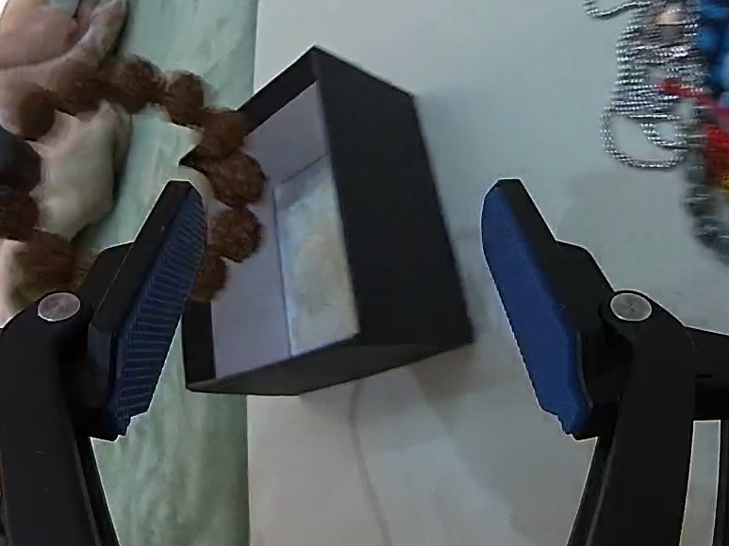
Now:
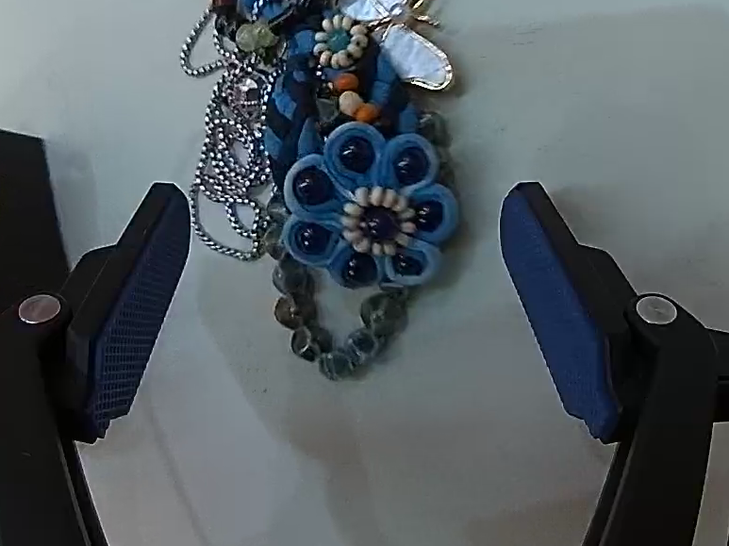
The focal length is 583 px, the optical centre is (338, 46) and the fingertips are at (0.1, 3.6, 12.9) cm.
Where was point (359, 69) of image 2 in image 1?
out of view
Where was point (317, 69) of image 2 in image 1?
out of view
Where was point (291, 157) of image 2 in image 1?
[724, 49]
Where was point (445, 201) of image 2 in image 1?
out of view
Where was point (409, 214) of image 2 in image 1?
out of view
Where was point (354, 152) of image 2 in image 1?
out of view
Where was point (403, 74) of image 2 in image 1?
out of view
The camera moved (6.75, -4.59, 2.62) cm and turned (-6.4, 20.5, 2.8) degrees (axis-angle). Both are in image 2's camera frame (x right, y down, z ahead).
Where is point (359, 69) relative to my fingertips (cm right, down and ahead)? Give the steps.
Same point in image 1: out of view, so can't triangulate
Depth by eye ≈ 13.9 cm
Right of the camera = (x − centre x) × depth ÷ focal length = (359 − 338) × 13.9 ÷ 583 = 0.5 cm
Down from the camera = (y − centre y) × depth ÷ focal length = (69 − 46) × 13.9 ÷ 583 = 0.5 cm
From the fingertips = (right, down, depth) − fingertips = (0.5, 0.5, 13.9) − (0.1, 3.6, 12.9) = (0.4, -3.1, 1.0) cm
Would the fingertips close on that exact spot? no
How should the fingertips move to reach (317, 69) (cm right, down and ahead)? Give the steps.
Same point in image 1: out of view, so can't triangulate
Depth by eye ≈ 14.3 cm
Right of the camera = (x − centre x) × depth ÷ focal length = (317 − 338) × 14.3 ÷ 583 = -0.5 cm
Down from the camera = (y − centre y) × depth ÷ focal length = (69 − 46) × 14.3 ÷ 583 = 0.6 cm
From the fingertips = (right, down, depth) − fingertips = (-0.5, 0.6, 14.3) − (0.1, 3.6, 12.9) = (-0.6, -3.0, 1.4) cm
Would the fingertips close on that exact spot? no
